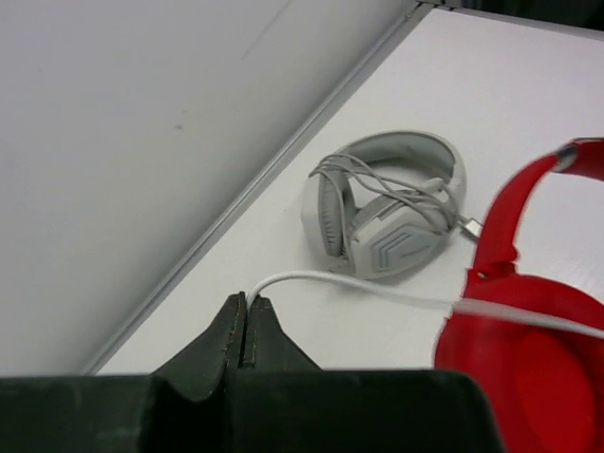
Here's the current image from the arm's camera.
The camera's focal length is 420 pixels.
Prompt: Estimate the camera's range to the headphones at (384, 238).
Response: 17.0in

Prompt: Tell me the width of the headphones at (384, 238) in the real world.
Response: 7.0in

